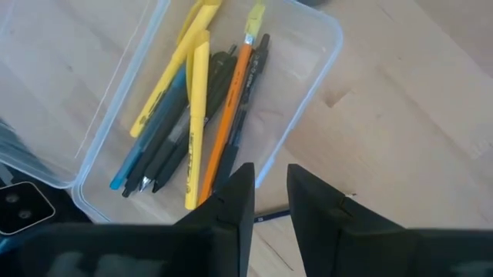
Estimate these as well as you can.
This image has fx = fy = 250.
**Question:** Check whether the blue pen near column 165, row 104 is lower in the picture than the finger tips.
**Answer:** no

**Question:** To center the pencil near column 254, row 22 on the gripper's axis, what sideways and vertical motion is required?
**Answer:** 5mm left; 71mm up

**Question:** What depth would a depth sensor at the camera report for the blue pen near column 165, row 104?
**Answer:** 202mm

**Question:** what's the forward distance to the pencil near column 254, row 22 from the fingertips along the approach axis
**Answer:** 95mm

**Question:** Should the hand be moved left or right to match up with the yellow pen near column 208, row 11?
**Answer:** left

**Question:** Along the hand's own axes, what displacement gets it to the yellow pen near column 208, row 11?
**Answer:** 40mm left; 81mm up; 118mm forward

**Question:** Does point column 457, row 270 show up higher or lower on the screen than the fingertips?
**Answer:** lower

